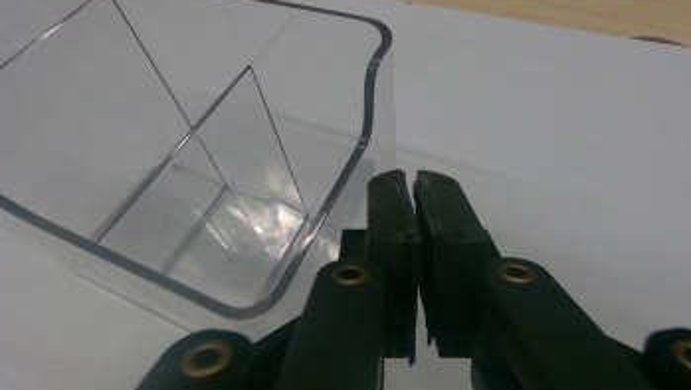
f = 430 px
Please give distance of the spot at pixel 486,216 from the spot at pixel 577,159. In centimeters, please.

About 5.1 centimeters, straight-line.

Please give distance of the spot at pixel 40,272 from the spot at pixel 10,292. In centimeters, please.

About 1.2 centimeters, straight-line.

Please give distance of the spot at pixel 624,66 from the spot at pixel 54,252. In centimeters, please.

About 28.1 centimeters, straight-line.

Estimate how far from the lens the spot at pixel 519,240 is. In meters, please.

Roughly 0.164 meters from the viewpoint.

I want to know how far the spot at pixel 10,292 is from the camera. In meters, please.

About 0.184 meters.

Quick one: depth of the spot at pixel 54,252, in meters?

Around 0.192 meters.

